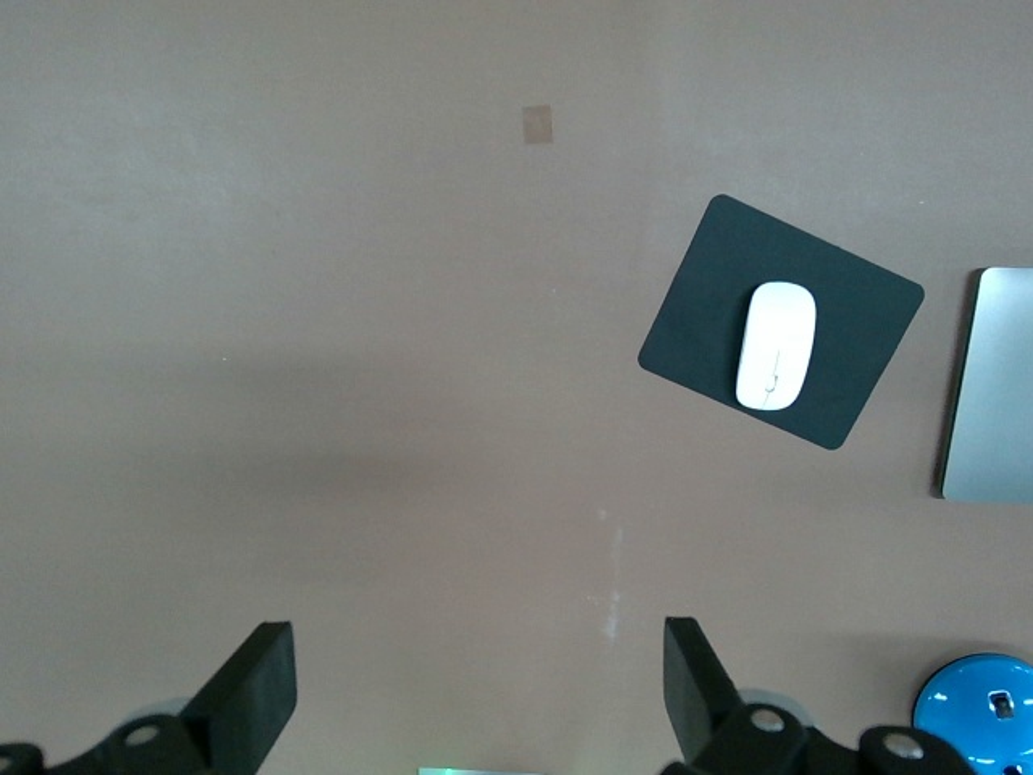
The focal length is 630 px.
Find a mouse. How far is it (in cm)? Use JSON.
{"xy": [783, 310], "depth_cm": 52.5}
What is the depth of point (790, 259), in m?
0.538
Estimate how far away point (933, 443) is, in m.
0.569
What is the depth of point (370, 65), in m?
0.515
